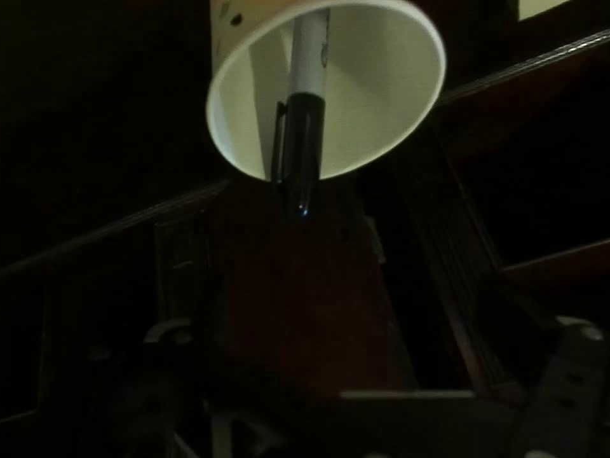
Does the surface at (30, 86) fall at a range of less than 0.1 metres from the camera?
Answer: No.
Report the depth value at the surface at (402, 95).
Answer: From the lens, the surface at (402, 95) is about 0.183 metres away.
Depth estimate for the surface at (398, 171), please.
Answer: The range from the camera to the surface at (398, 171) is 0.361 metres.
